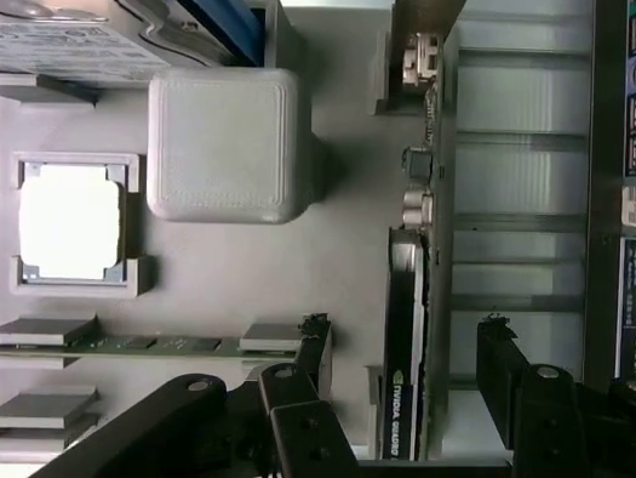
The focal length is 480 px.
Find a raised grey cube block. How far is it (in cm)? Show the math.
Pixel: (229, 146)
Edges: (228, 68), (228, 222)
Span in the image = 222 - 68 = 154 px
Actual span ≈ 2.8 cm
Depth = focal length * actual span / span in the image = 480 * 2.8 / 154 = 8.7 cm
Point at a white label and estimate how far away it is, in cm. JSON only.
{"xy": [63, 29], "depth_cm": 12.9}
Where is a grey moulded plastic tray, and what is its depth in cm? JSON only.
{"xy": [234, 296], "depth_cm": 22.6}
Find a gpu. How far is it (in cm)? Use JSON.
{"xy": [422, 174], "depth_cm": 15.6}
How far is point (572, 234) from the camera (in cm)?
23.2
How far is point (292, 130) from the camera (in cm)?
8.7
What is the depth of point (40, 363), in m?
0.201
